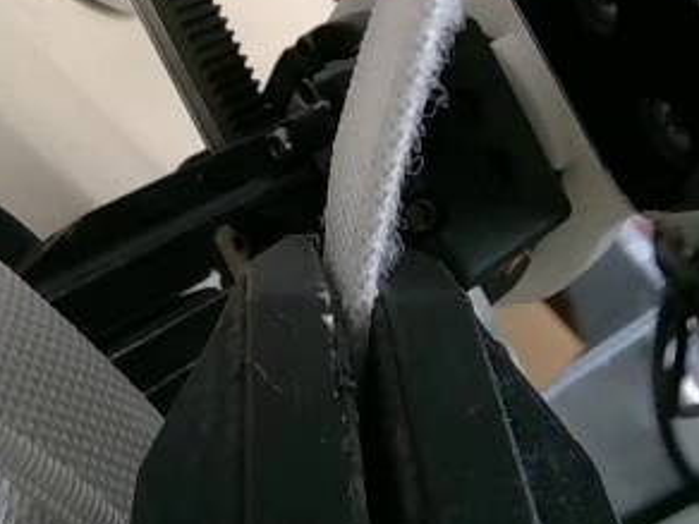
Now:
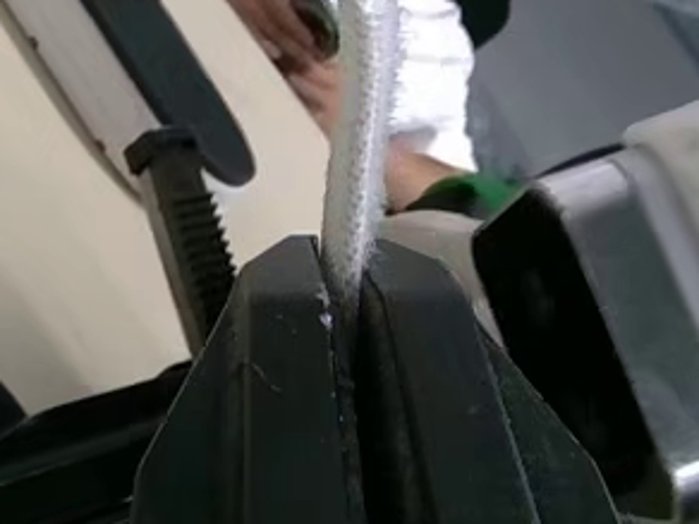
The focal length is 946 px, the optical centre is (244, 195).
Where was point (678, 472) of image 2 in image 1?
out of view
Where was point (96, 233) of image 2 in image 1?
[46, 34]
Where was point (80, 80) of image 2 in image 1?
out of view
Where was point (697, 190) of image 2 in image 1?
out of view
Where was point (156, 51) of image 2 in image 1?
out of view
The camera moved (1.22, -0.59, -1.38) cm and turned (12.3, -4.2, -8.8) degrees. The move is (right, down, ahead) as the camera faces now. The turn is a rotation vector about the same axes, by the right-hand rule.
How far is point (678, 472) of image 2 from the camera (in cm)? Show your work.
In image 1: out of view, so can't triangulate
Estimated depth ≈ 10.0 cm
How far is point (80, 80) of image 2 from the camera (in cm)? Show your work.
In image 1: out of view, so can't triangulate
Estimated depth ≈ 33.0 cm
